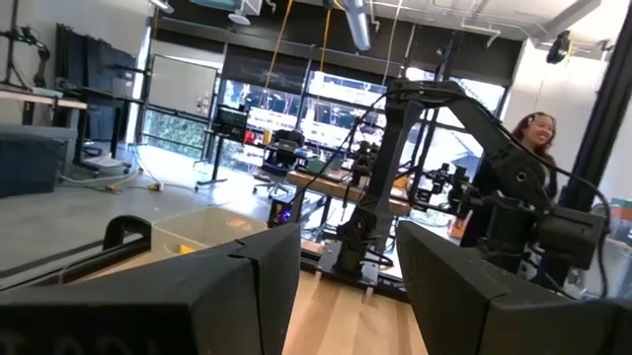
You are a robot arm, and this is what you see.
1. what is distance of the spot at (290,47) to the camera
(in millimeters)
It's roughly 4331 mm from the lens.
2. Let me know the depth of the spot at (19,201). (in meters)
Looks like 2.53 m.
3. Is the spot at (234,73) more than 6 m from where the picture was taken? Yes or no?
No.
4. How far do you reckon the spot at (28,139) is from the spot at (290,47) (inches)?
~119 in
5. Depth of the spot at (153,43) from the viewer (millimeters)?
4710 mm or so.
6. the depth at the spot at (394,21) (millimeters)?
Depth: 4038 mm.
